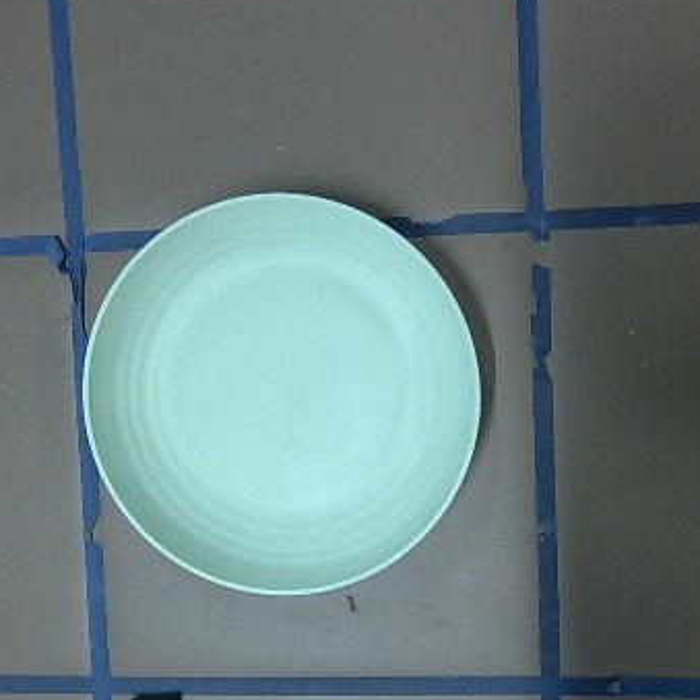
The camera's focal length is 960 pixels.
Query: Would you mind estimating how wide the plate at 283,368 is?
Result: About 201mm.
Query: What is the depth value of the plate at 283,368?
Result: About 498mm.
